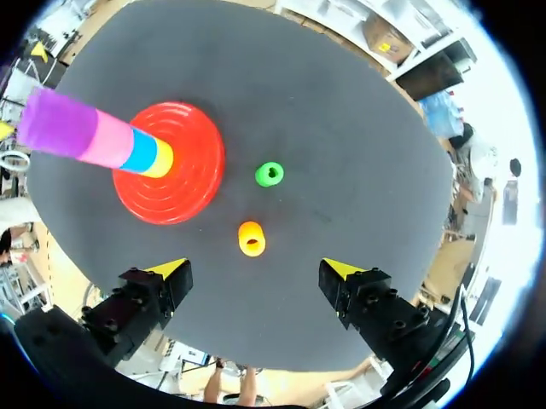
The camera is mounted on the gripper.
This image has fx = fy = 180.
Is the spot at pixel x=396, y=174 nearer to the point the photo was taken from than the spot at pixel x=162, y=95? No
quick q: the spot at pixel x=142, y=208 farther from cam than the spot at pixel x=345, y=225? No
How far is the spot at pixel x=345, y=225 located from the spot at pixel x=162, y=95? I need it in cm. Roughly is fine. 35
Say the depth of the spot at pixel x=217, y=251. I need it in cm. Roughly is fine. 24
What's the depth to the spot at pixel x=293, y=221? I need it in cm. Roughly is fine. 25
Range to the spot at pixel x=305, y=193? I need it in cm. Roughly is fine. 25
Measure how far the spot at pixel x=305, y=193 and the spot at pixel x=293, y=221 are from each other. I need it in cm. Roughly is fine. 4
